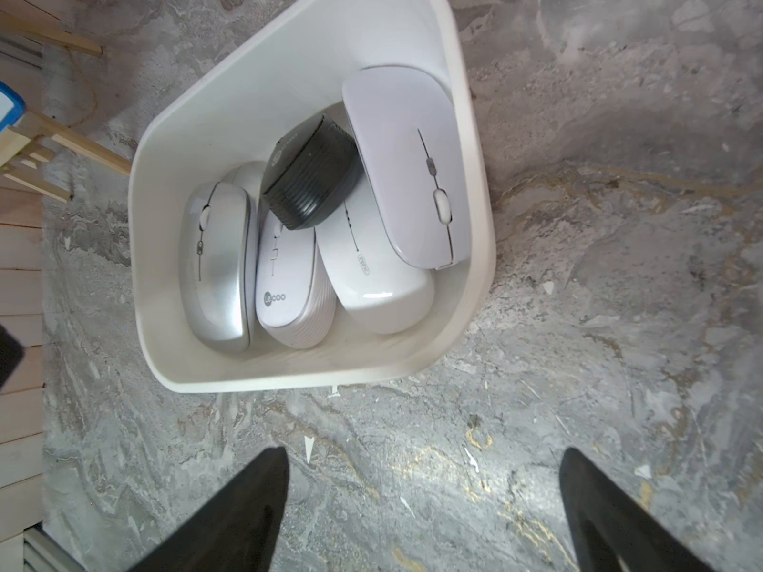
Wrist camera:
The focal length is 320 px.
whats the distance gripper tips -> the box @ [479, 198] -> It's 0.08 m.
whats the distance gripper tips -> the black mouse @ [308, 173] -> It's 0.13 m.
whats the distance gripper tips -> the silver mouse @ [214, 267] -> It's 0.20 m.
